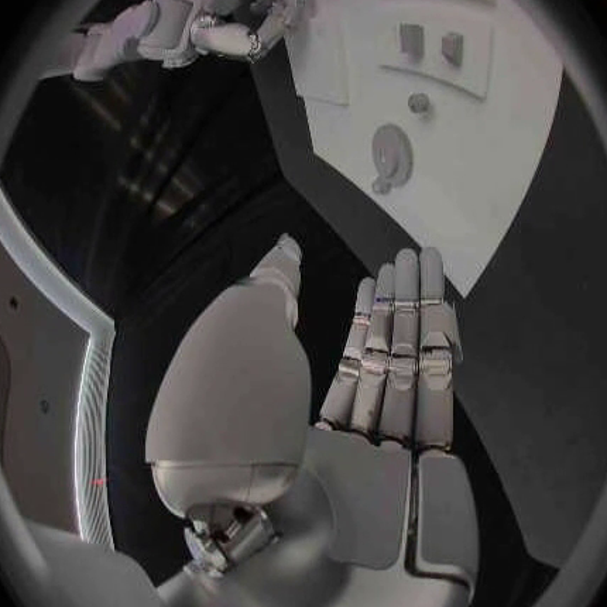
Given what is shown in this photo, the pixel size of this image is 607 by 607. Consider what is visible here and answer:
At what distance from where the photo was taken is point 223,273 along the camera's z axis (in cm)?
105.1

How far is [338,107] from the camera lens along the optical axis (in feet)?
0.77

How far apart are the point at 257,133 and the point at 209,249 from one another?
26.27 inches

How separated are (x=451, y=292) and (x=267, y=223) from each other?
109.5cm

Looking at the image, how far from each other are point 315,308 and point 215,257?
2.367ft

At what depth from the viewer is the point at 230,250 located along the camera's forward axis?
111.3 centimetres

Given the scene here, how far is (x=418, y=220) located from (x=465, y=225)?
6.7 centimetres

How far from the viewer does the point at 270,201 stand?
4.072 feet

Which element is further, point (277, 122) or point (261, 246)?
point (261, 246)

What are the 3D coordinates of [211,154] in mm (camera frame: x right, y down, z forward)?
(-560, -729, 982)

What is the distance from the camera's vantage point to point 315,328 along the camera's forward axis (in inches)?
27.58

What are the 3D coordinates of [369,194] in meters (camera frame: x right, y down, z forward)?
(0.101, -0.138, 0.276)

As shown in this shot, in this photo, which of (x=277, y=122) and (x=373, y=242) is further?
(x=277, y=122)

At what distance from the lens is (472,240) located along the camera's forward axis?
0.14 m

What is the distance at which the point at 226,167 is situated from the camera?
1.08m

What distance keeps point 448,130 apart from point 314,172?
371 mm

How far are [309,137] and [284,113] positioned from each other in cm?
13.3

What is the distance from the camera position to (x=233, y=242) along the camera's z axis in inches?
45.01

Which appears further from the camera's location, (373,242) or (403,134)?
(373,242)

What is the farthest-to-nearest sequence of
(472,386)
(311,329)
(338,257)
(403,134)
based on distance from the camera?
1. (338,257)
2. (311,329)
3. (472,386)
4. (403,134)

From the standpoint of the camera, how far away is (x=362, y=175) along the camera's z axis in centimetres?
26.9

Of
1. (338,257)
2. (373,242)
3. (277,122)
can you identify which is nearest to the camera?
(373,242)

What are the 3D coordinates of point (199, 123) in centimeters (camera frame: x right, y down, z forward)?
(-58.4, -81.9, 83.4)
